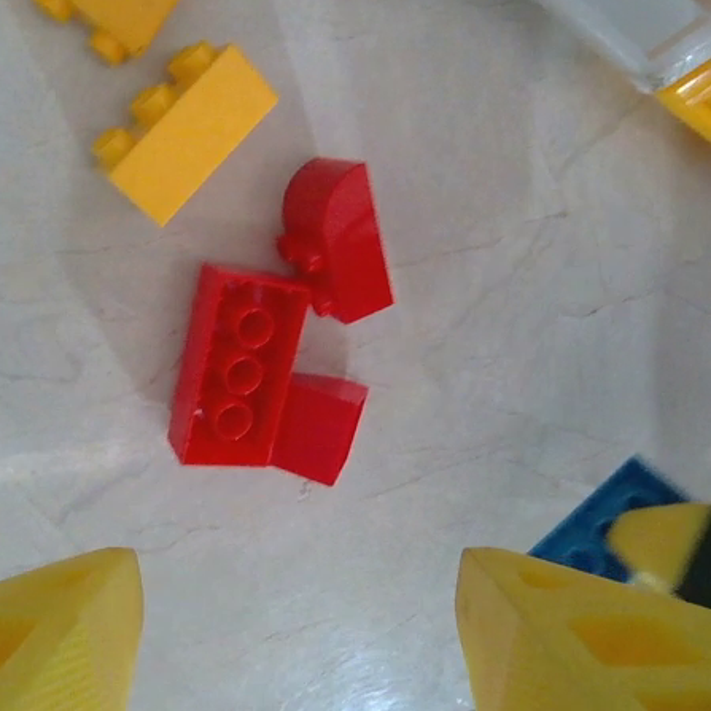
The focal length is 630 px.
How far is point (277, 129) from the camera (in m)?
0.203
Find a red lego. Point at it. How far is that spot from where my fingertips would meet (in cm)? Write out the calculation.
Where the fingertips would meet: at (300, 580), depth ≈ 9.3 cm
Red lego: at (330, 242), depth ≈ 18.8 cm
Forward = object depth - fingertip depth = 18.8 - 9.3 = 9.5 cm
Right of the fingertips ≈ 1.0 cm
Down from the fingertips ≈ -6.6 cm
Total distance = √(forward² + right² + down²) = √(9.5² + 1.0² + (-6.6)²) = 11.6 cm
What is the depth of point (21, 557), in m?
0.212
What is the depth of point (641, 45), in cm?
20.9
